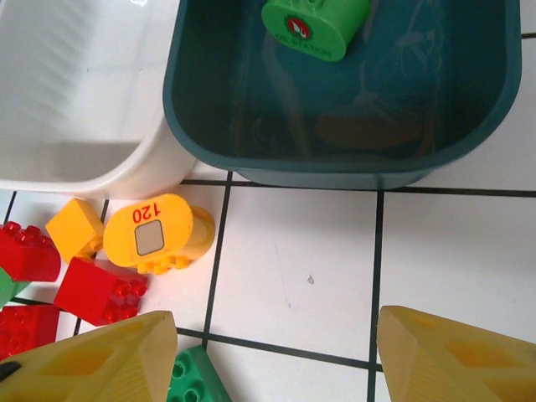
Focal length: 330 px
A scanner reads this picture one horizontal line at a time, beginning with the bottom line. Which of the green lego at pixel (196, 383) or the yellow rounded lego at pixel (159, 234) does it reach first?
The green lego.

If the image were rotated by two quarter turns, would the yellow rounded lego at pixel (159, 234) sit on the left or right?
Right.

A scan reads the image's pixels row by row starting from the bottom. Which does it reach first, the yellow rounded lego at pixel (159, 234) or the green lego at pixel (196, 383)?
The green lego.

